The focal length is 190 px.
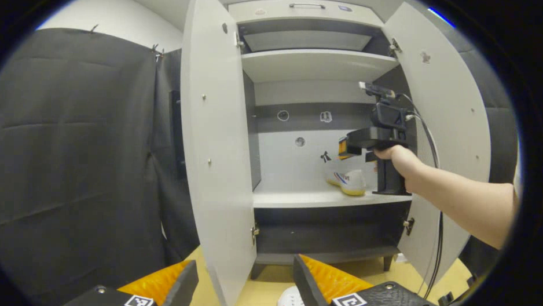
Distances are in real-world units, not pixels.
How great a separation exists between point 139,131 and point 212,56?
2.692 ft

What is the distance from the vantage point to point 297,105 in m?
0.676

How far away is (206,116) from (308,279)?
9.42 inches

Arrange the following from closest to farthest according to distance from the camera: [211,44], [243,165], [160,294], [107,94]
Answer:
[160,294], [211,44], [243,165], [107,94]

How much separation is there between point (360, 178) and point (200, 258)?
0.703 metres

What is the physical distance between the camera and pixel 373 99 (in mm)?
626

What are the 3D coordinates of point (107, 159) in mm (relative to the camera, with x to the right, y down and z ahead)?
(-804, 13, 654)

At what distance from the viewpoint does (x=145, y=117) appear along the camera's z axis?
0.845 m

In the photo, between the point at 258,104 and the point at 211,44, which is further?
the point at 258,104

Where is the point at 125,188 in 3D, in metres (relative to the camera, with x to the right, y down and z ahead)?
(-0.708, 0.183, 0.684)

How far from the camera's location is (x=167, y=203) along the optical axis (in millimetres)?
885

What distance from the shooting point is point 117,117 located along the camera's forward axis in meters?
0.692

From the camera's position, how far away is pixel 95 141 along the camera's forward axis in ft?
1.940

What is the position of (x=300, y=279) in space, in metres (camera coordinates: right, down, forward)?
(0.027, 0.108, 0.110)

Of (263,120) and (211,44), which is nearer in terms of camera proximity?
(211,44)

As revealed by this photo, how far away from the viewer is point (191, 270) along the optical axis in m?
0.113

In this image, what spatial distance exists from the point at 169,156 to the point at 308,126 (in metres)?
0.723

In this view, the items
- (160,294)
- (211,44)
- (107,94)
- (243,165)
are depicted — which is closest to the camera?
(160,294)

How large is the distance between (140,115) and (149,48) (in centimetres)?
59.0

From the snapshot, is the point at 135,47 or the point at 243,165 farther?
the point at 135,47

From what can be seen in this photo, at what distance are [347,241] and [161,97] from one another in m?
1.193

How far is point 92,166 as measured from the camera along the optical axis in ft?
1.843

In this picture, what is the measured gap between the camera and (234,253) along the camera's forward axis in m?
0.293
